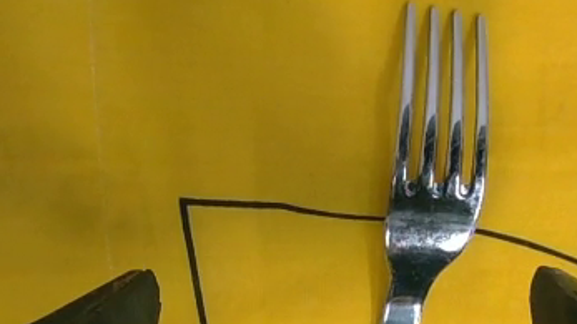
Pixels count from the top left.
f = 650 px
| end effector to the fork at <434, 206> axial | 2.6 cm |
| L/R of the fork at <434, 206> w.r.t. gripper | Right |
